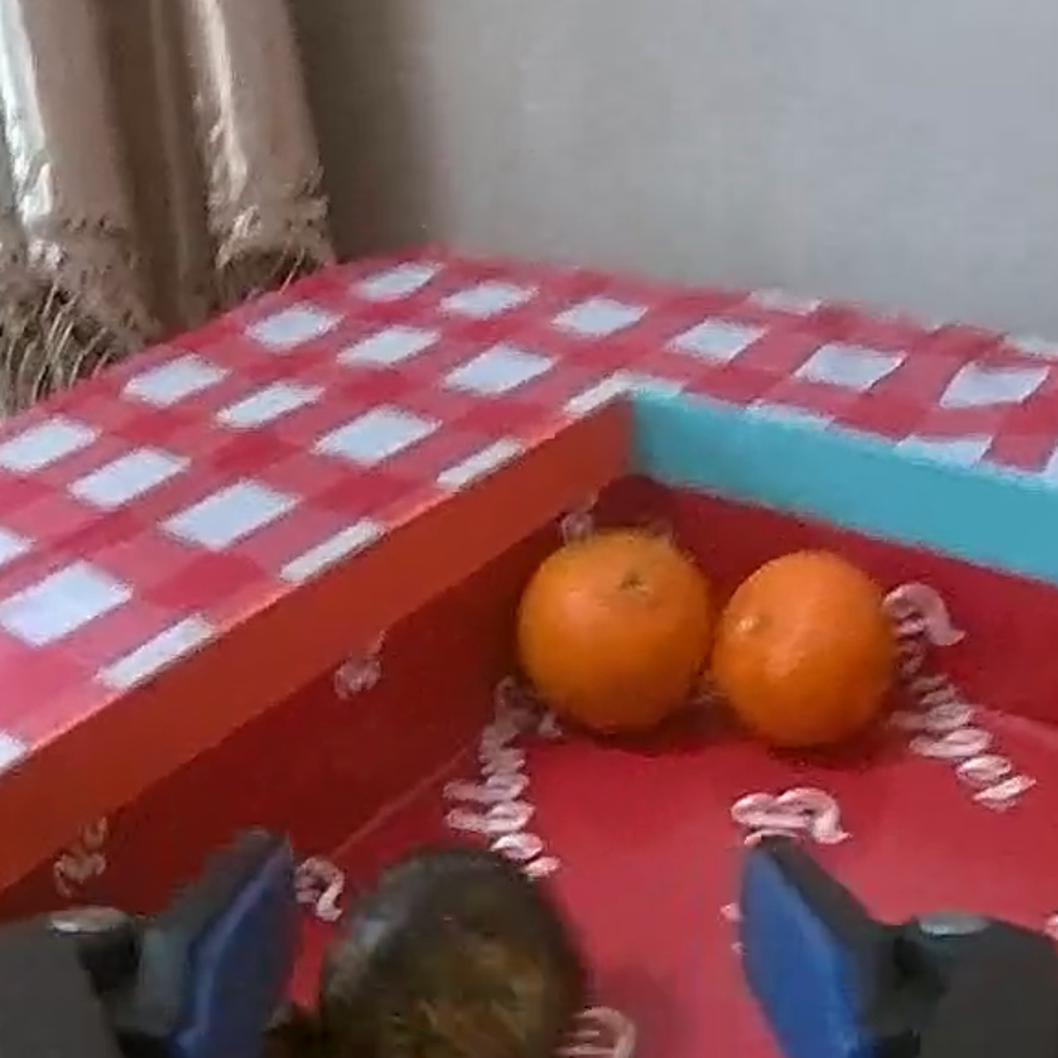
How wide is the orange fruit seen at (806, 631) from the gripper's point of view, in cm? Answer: 3.7 cm
